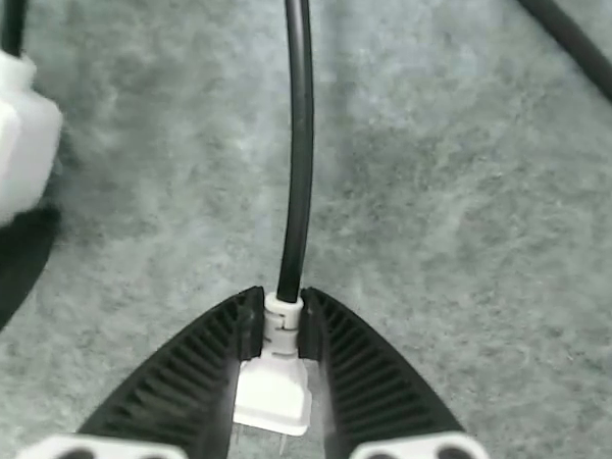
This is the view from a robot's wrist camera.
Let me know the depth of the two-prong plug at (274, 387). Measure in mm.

127 millimeters

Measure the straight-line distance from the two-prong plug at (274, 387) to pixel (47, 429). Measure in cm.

8 centimeters

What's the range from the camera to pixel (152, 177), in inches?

5 inches

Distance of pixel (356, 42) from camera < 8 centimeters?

No

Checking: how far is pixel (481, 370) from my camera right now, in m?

0.15 meters

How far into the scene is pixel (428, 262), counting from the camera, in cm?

14 centimeters

